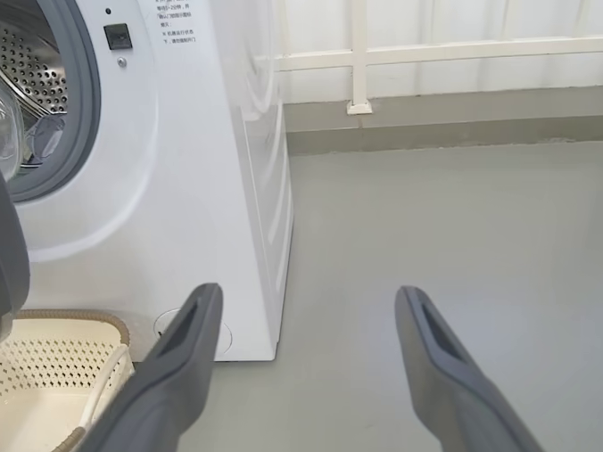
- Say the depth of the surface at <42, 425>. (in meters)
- Depth: 0.567 meters.
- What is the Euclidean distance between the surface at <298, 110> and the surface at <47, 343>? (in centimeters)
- Best guess: 84.1 centimeters.
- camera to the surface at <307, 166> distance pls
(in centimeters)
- 111.6 centimeters or so.
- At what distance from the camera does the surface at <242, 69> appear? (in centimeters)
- About 45.6 centimeters.
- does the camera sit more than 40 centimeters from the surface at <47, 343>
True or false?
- True
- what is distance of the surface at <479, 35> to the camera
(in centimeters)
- Depth: 111.8 centimeters.
